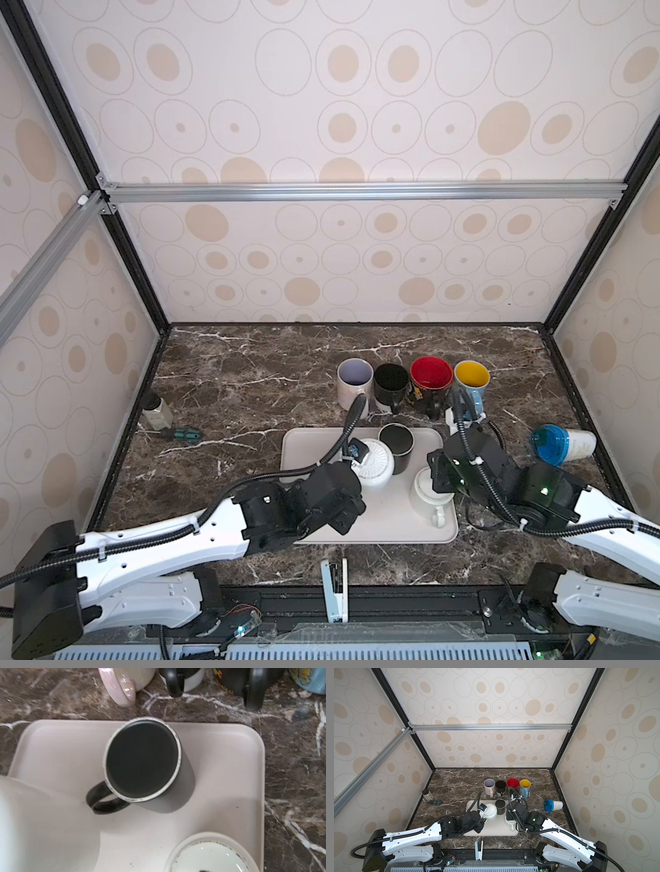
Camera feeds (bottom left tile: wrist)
Which is closest to the camera between the point at <106, 736> and the black mug seen at <142, 761>?
(a) the point at <106, 736>
(b) the black mug seen at <142, 761>
-> b
i need the depth for the point at <10, 798>
(a) 49.2 cm
(b) 24.5 cm
(c) 12.2 cm
-> c
Would you say the point at <27, 671> or the point at <14, 792> is farther from the camera?
(a) the point at <14, 792>
(b) the point at <27, 671>
-> b
Give me the depth of the point at <252, 791>.
(a) 13.1 cm
(b) 25.6 cm
-> b
For this image, determine the depth of the point at <238, 779>.
(a) 26.4 cm
(b) 119.5 cm
(c) 56.1 cm
-> a
